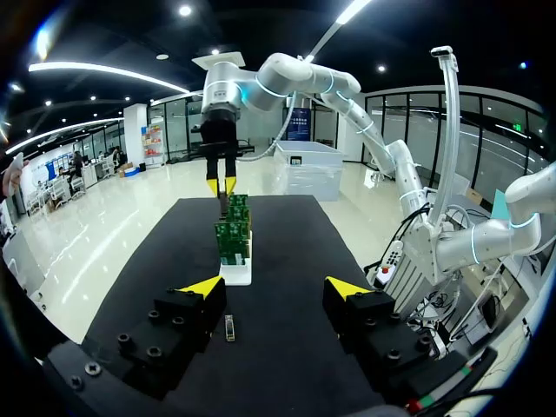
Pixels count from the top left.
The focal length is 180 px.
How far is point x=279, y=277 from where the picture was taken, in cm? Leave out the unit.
43
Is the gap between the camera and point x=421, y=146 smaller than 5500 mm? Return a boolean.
true
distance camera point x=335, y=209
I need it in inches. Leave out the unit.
103
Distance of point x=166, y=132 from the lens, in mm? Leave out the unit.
4888
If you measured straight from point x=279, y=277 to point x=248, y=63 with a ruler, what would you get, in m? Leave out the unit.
4.63
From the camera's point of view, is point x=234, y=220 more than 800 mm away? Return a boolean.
false
